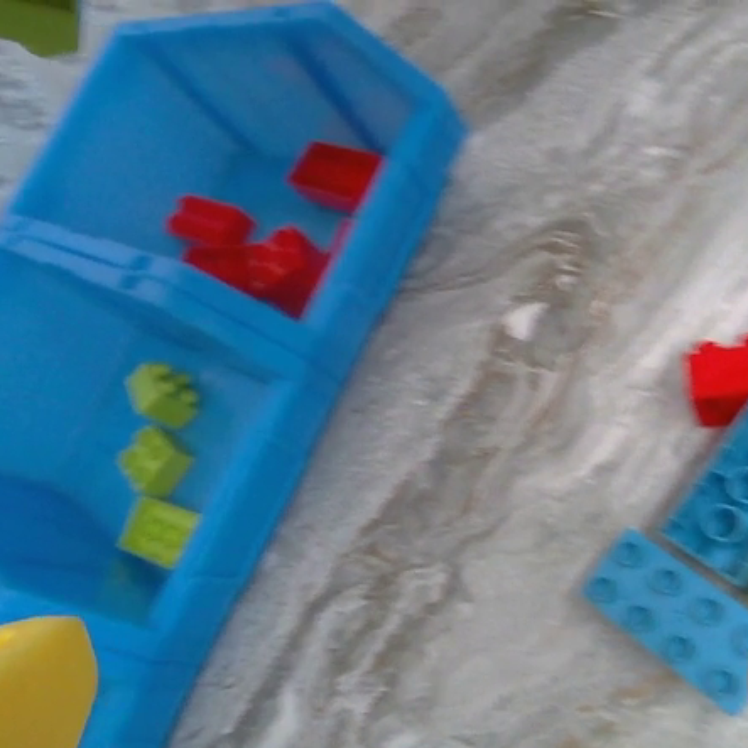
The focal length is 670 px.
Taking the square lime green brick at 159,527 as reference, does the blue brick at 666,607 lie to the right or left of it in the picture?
right

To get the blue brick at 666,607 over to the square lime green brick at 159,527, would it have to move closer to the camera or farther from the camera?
farther

